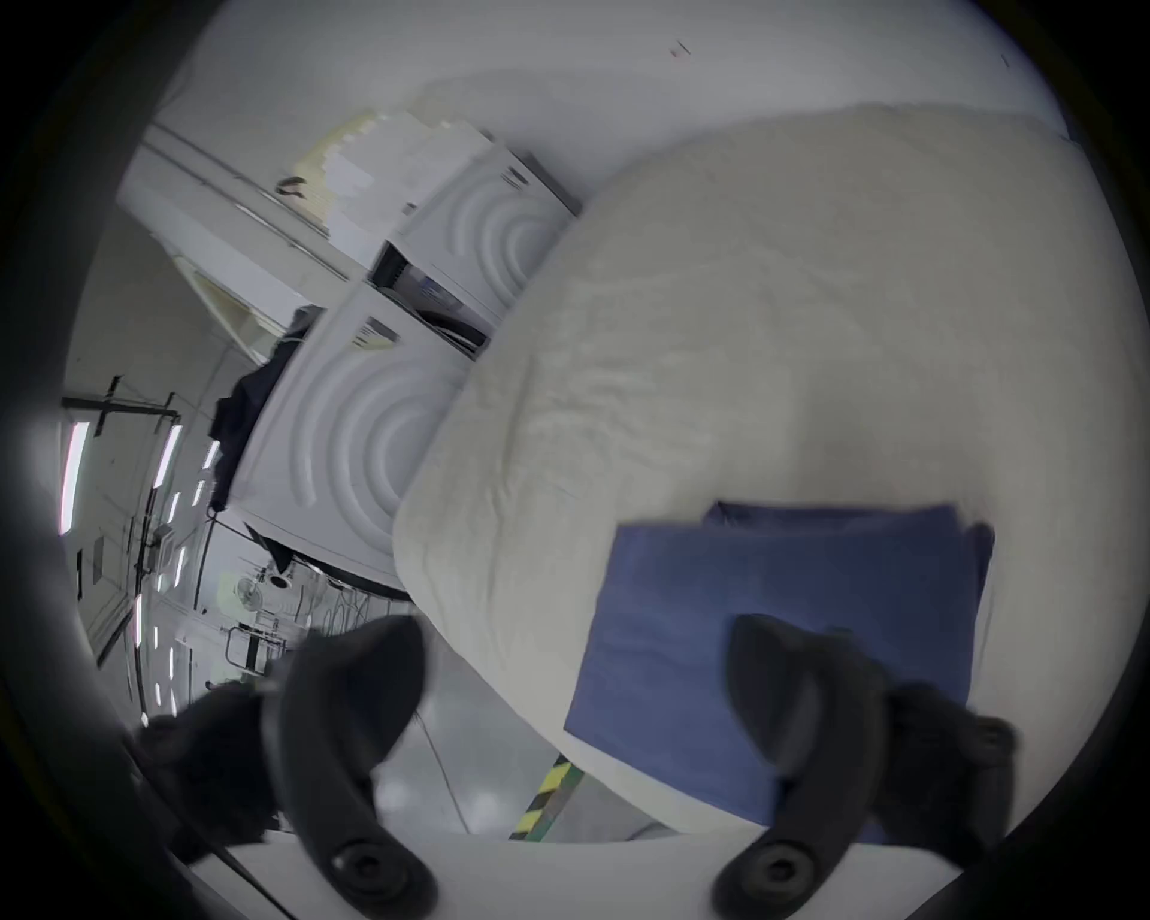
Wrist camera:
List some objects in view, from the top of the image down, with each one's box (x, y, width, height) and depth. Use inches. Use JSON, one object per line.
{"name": "white washing machine", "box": [389, 145, 184, 191], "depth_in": 28.7}
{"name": "white washing machine", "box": [228, 283, 243, 306], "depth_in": 21.1}

